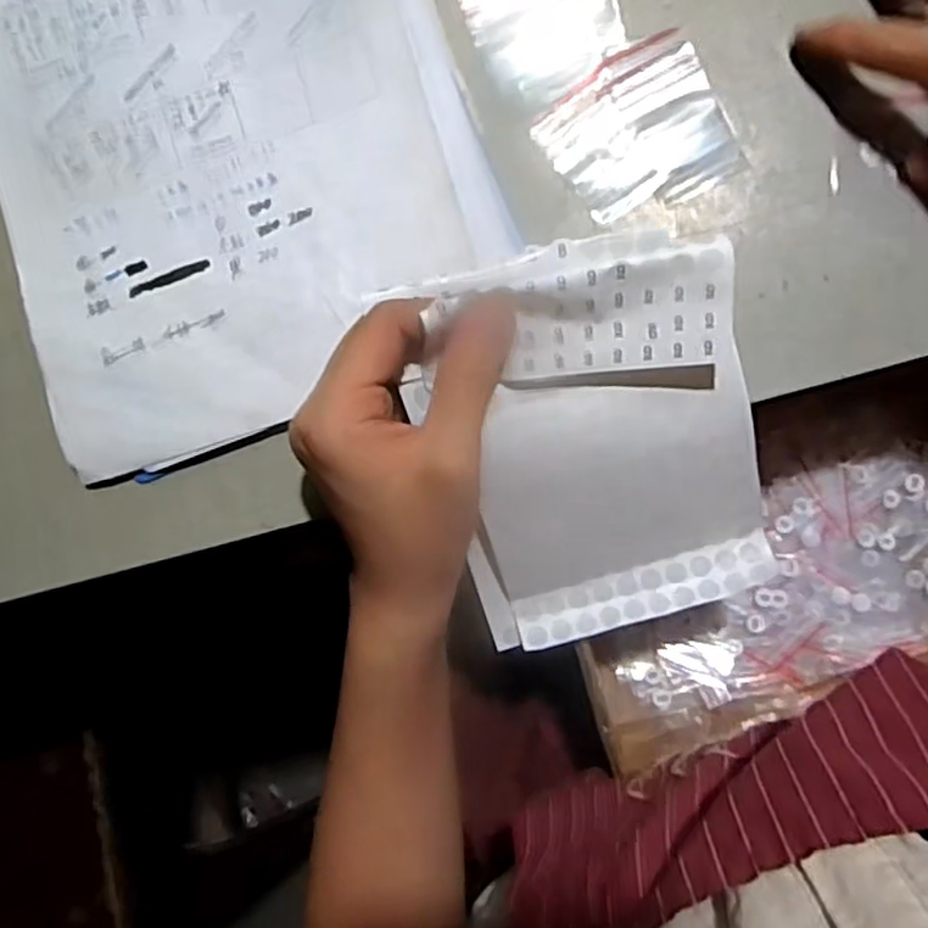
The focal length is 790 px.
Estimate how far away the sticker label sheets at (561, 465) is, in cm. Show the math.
Edge pixels: (548, 244), (659, 617)
Actual size ≈ 17.0 cm
Apparent size = √((659 − 548)² + (617 − 244)²) = 389 px
Distance = focal length × actual size / apparent size = 790 × 17.0 / 389 = 34.5 cm
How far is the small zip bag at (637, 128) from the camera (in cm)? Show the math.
Edge pixels: (553, 169), (713, 89)
Actual size ≈ 8.0 cm
Apparent size = √((713 − 553)² + (169 − 89)²) = 179 px
Distance = focal length × actual size / apparent size = 790 × 8.0 / 179 = 35.3 cm
